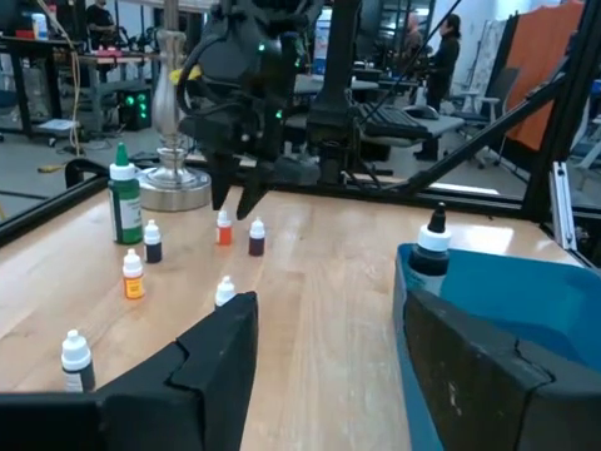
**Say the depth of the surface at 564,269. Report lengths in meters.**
About 0.391 m

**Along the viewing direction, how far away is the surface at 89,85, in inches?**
About 149.3 in

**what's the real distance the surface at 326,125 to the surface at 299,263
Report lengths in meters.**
About 0.290 m

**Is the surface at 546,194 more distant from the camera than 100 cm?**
No

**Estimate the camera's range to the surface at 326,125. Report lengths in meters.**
About 0.680 m

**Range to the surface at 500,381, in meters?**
About 0.065 m

